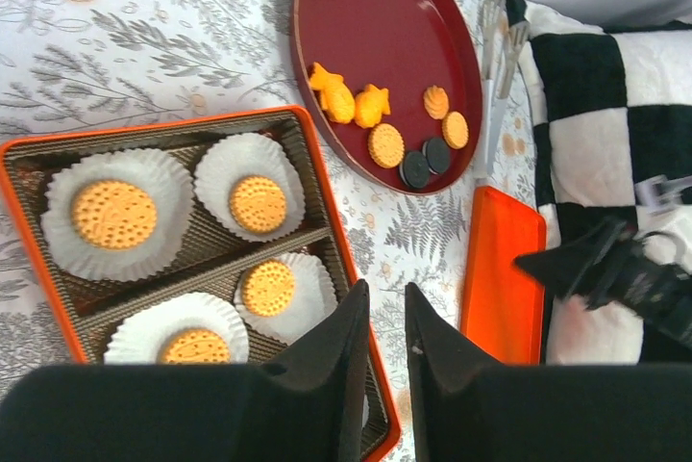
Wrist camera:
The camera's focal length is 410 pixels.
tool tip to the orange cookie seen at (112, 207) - 22.7 cm
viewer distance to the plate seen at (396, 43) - 49.9 cm
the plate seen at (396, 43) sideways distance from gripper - Right: 0.4 cm
